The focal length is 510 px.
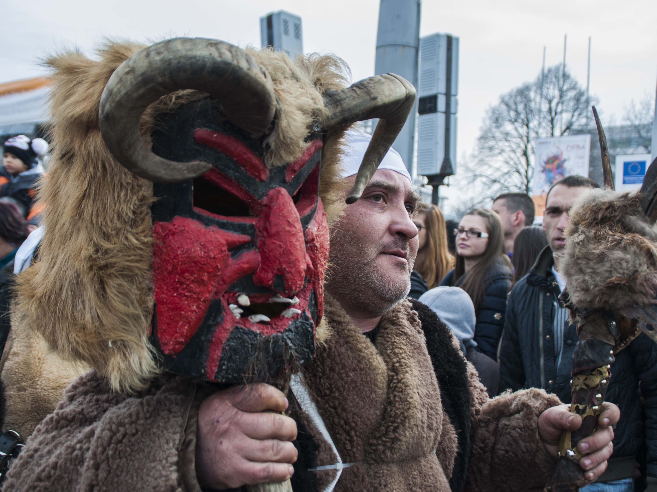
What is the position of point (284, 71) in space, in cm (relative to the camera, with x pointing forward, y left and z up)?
(119, 10, 41)

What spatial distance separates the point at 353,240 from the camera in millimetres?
1813

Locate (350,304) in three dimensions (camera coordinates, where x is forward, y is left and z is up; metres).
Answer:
(1.80, -0.08, -0.21)

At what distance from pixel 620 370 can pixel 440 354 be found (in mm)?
1137

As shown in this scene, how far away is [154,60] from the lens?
933 mm

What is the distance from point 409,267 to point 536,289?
1405mm

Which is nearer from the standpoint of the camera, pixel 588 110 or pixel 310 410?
pixel 310 410

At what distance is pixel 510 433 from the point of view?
1.82 m

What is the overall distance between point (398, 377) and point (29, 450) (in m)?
1.05

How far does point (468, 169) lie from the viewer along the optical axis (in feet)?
89.7

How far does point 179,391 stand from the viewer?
1134 millimetres

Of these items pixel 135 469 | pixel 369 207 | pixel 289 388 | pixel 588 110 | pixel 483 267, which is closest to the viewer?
pixel 135 469

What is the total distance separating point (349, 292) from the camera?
1.78 metres

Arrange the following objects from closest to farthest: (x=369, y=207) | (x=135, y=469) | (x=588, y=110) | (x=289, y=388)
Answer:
1. (x=135, y=469)
2. (x=289, y=388)
3. (x=369, y=207)
4. (x=588, y=110)

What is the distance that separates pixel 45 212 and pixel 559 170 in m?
15.1

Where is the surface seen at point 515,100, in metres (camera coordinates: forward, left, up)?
(27.15, -9.94, 7.75)

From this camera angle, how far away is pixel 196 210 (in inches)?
42.3

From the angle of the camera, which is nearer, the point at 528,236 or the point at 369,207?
the point at 369,207

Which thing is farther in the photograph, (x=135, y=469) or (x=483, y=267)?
(x=483, y=267)

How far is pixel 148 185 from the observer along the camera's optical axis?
109cm

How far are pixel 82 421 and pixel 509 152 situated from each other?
93.7ft

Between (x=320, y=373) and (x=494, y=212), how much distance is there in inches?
125

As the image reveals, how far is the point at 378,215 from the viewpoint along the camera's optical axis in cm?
184
